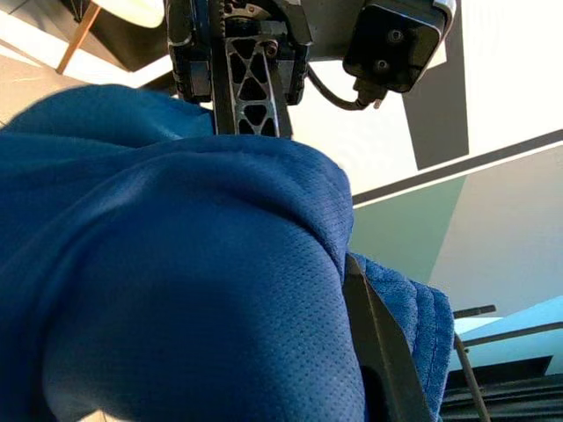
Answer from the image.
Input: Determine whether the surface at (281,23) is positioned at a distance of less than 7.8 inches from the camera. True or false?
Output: true
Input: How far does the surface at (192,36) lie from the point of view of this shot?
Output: 5.3 inches
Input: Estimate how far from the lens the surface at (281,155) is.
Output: 2.9 inches
